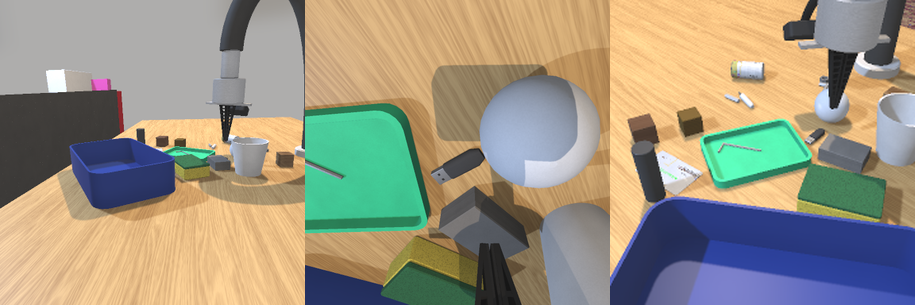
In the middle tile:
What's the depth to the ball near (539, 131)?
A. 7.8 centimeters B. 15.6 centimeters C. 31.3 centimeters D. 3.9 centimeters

A

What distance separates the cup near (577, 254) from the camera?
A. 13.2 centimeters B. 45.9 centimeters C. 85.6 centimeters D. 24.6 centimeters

A

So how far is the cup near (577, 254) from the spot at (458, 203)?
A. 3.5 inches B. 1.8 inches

A

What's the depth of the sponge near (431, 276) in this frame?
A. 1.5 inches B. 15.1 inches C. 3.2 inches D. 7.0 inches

D

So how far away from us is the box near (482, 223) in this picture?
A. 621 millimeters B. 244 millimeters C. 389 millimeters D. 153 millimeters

D

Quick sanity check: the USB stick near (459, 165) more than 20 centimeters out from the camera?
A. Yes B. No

B

